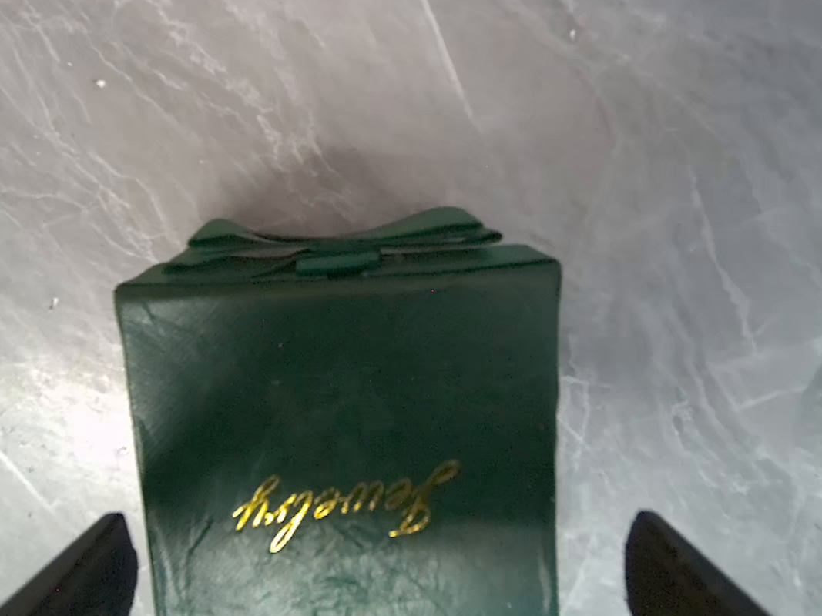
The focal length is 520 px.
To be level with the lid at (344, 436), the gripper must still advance 8 mm.
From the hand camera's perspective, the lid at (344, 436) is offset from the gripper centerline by 17 mm up.
